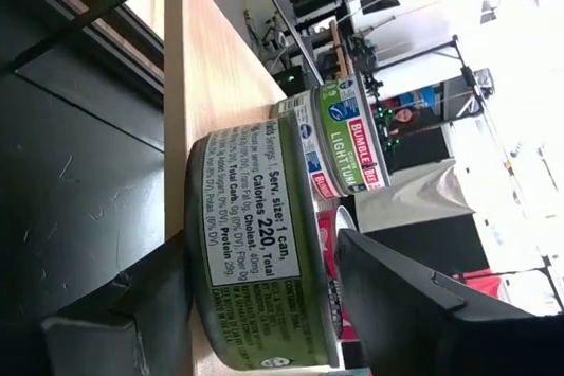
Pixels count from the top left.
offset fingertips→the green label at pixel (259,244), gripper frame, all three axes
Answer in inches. 0.2 in left, 0.3 in up and 0.5 in back
